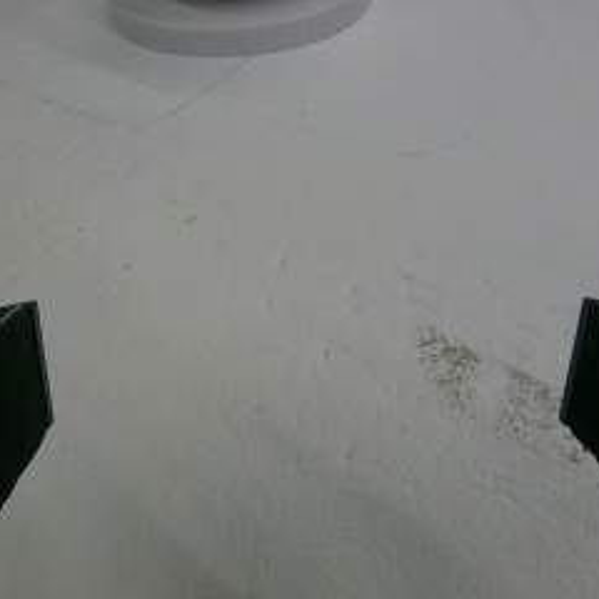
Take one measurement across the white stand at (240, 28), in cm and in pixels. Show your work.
Real span ≈ 13.3 cm
Endpoints: (118, 28), (343, 28)
Apparent span = 343 − 118 = 225 px
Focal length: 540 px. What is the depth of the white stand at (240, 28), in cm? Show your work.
Distance = focal length × real span / apparent span = 540 × 13.3 / 225 = 31.9 cm
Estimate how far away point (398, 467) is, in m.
0.141
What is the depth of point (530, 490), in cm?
13.5
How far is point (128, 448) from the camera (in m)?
0.151
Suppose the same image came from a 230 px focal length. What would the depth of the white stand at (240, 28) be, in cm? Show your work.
Distance = focal length × real span / apparent span = 230 × 13.3 / 225 = 13.6 cm
